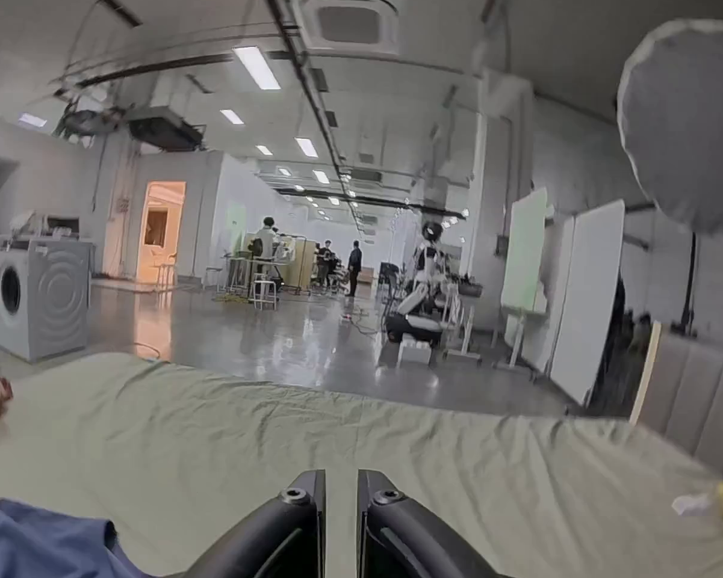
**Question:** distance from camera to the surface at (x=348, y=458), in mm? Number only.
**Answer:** 569

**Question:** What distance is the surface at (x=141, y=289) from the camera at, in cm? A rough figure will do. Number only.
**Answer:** 404

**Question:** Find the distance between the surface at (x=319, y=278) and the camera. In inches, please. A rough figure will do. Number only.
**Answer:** 242

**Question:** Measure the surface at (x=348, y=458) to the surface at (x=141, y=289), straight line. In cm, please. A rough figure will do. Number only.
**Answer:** 457

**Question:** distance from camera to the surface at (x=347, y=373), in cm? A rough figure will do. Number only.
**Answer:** 256

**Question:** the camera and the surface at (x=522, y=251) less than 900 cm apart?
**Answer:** Yes

